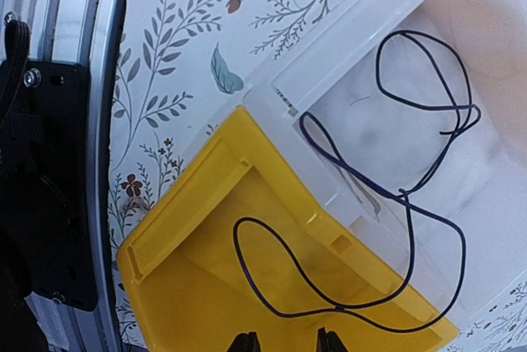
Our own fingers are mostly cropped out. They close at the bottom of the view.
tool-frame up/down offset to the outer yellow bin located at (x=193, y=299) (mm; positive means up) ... -54
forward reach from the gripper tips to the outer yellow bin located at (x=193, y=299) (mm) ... 71
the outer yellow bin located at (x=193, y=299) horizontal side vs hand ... left
